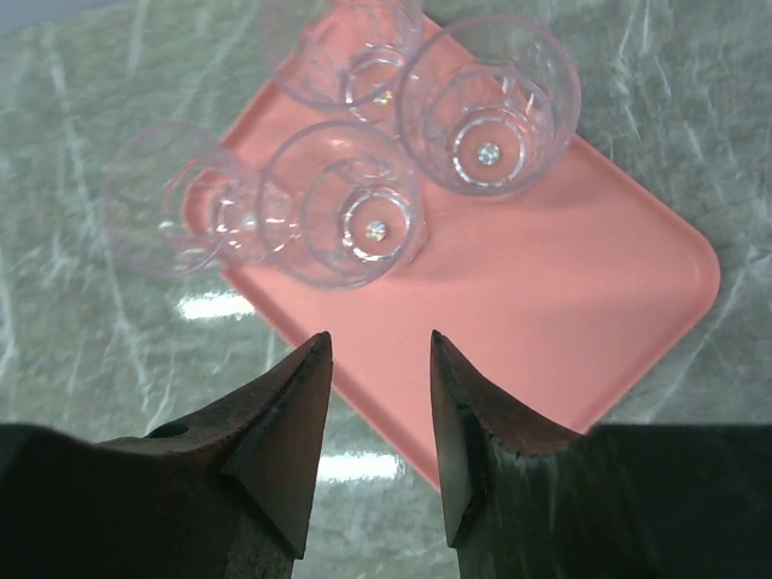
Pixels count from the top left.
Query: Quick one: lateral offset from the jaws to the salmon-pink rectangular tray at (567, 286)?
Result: Right 11.1 cm
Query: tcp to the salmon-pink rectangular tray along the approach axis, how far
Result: 10.8 cm
